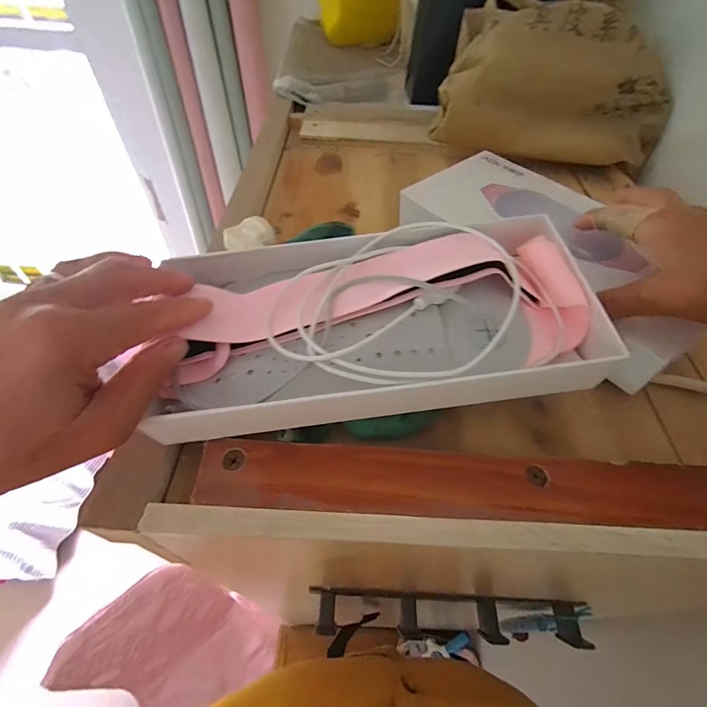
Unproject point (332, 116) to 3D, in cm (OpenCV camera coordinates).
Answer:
(-3.2, -36.4, 56.8)

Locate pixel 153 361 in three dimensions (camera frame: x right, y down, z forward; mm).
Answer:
(-105, 4, 194)

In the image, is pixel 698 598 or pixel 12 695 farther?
pixel 12 695

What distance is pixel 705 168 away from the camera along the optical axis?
1.313 feet

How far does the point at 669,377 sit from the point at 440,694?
11.88 inches

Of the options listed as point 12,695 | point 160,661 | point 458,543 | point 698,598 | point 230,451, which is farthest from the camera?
point 12,695

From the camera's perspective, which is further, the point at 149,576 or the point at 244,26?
the point at 149,576

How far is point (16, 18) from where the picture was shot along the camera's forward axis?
92.1 cm

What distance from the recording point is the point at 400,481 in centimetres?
22.5

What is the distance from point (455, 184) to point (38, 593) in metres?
2.322

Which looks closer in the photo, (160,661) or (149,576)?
(149,576)

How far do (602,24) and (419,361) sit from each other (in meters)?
0.476

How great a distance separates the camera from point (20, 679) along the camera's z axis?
60.70 inches

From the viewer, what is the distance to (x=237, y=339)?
8.97 inches

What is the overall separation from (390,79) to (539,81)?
13.14 inches

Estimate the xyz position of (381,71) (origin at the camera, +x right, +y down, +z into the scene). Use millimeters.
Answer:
(52, -523, 687)

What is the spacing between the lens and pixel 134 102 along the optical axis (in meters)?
1.083

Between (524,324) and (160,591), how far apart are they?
1.222m

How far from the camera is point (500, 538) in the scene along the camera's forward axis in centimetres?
20.7

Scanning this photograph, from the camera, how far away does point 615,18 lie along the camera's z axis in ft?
1.331

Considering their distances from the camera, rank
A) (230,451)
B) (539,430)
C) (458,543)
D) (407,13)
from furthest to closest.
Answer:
(407,13) → (539,430) → (230,451) → (458,543)

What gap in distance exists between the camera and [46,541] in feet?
5.439

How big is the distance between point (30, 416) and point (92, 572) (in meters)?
2.228
